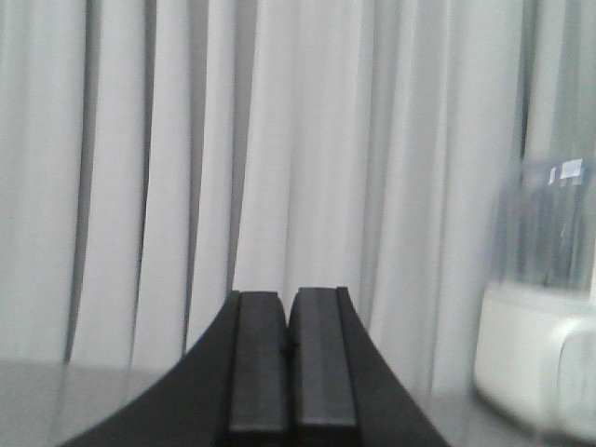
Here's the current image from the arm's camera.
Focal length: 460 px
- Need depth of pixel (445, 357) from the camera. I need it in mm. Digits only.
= 794
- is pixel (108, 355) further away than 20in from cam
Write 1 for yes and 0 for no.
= 1
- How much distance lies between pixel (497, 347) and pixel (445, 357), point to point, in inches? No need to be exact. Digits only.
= 4
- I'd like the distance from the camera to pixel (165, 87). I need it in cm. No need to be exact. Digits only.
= 75
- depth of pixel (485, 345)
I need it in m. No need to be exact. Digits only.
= 0.75
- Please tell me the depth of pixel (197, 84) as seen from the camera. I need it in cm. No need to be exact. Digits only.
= 77
